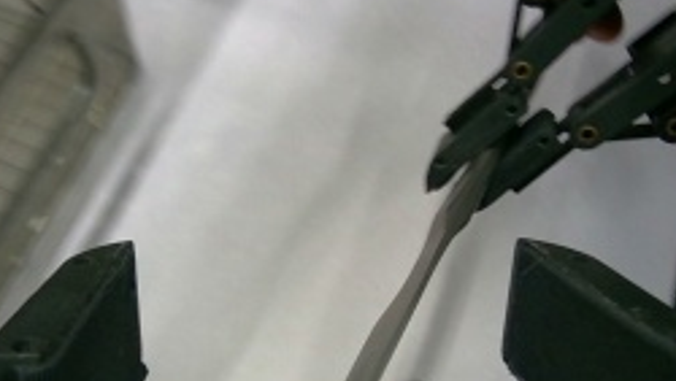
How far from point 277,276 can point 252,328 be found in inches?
0.88

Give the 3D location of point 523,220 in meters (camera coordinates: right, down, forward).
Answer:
(0.076, 0.013, 0.250)

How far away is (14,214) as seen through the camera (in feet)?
0.640

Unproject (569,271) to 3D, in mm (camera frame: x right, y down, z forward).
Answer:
(33, 12, 87)

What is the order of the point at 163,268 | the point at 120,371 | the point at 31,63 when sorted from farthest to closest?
the point at 163,268, the point at 31,63, the point at 120,371

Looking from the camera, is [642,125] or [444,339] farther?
[444,339]

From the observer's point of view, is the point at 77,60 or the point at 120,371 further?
the point at 77,60

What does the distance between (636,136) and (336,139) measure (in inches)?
4.46

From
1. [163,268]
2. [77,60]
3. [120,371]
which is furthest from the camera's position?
[163,268]

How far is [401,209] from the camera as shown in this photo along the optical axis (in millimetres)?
246

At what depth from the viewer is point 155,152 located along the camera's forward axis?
0.791 ft

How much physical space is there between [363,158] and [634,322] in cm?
18.3

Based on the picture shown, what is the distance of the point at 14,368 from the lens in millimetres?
59

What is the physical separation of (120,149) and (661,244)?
22.7 cm

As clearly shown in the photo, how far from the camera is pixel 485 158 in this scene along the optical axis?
196mm

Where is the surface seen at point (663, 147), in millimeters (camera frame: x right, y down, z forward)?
(142, -18, 275)

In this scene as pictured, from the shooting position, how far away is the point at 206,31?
269mm

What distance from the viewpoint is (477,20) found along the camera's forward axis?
29.0cm

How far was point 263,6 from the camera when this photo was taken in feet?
0.912

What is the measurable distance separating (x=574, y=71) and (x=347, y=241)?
0.137 meters

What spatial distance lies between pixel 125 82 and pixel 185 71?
1.06 inches

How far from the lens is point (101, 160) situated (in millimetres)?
236

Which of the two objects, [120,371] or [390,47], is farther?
[390,47]
